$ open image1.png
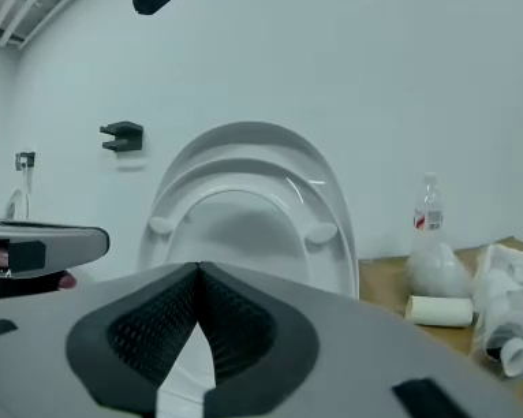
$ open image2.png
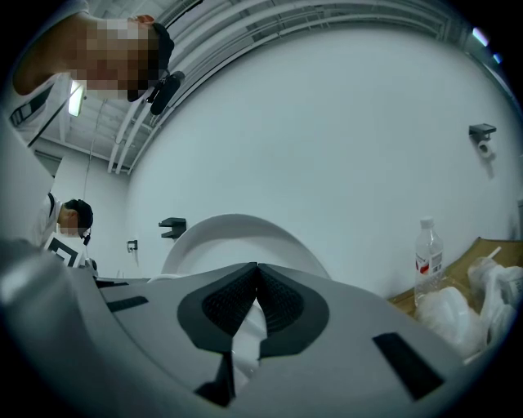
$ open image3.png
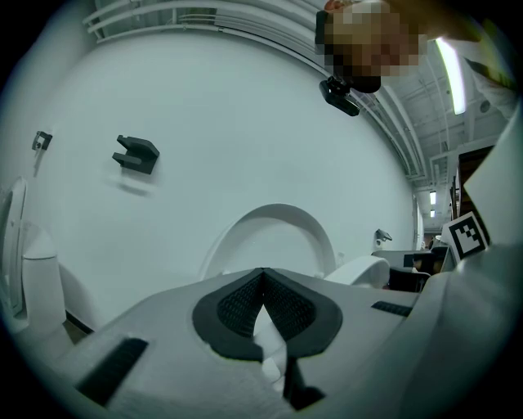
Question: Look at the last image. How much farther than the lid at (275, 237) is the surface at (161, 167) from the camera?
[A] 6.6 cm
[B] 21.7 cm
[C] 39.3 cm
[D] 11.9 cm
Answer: [D]

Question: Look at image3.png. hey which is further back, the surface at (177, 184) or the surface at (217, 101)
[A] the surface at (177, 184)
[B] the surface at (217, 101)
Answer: [B]

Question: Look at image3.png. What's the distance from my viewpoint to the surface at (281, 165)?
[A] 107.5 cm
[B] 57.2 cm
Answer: [B]

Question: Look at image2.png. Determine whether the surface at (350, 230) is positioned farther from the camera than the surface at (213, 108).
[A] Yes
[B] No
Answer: [B]

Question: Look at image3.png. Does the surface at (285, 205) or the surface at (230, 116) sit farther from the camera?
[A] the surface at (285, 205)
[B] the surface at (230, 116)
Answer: [B]

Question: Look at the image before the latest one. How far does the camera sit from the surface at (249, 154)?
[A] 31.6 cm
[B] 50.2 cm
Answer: [B]

